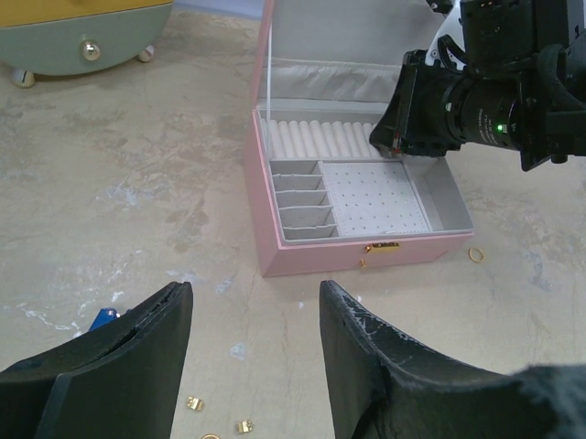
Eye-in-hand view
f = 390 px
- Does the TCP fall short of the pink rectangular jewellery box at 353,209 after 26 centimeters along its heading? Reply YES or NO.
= NO
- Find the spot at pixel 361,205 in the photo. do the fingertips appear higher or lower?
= lower
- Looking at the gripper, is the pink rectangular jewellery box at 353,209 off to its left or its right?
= right
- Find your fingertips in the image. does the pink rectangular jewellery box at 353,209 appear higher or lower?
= higher
